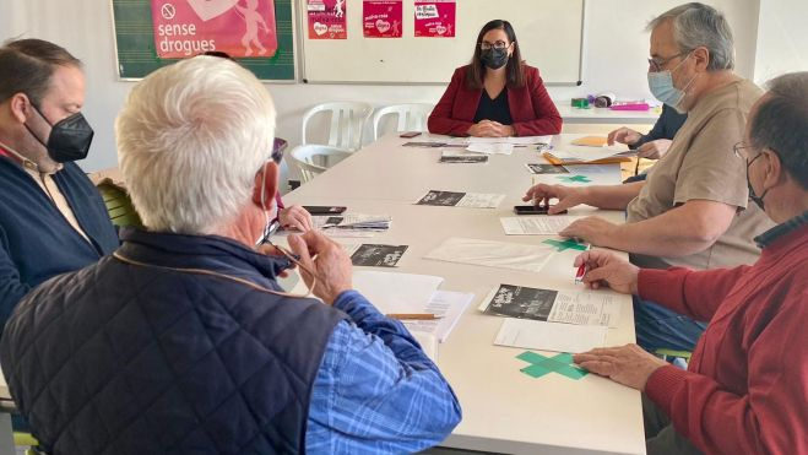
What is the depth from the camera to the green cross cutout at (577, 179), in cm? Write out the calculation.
Opposite edges: (559, 179), (590, 179)
Real size across the line of sight: about 12.1 cm
Apparent size = 590 - 559 = 31 px
Focal length: about 750 px
Distance = focal length * real size / apparent size = 750 * 12.1 / 31 = 292.7 cm
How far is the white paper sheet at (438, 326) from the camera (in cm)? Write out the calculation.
Opposite edges: (469, 292), (436, 340)
Real size across the line of sight: about 12.6 cm
Apparent size = sqrt((469 - 436)^2 + (340 - 292)^2) = 58 px
Distance = focal length * real size / apparent size = 750 * 12.6 / 58 = 162.9 cm
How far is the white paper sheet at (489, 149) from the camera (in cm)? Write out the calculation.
Opposite edges: (466, 148), (513, 149)
Real size across the line of sight: about 22.8 cm
Apparent size = sqrt((513 - 466)^2 + (149 - 148)^2) = 47 px
Distance = focal length * real size / apparent size = 750 * 22.8 / 47 = 363.8 cm
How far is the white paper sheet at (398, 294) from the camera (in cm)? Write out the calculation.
Opposite edges: (352, 281), (438, 289)
Real size across the line of sight: about 20.2 cm
Apparent size = sqrt((438 - 352)^2 + (289 - 281)^2) = 86 px
Distance = focal length * real size / apparent size = 750 * 20.2 / 86 = 176.2 cm
